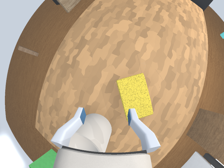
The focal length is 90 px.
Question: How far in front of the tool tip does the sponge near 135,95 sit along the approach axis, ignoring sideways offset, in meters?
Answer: 0.055 meters.

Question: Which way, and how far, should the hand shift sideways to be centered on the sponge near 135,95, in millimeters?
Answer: Right 57 millimeters.

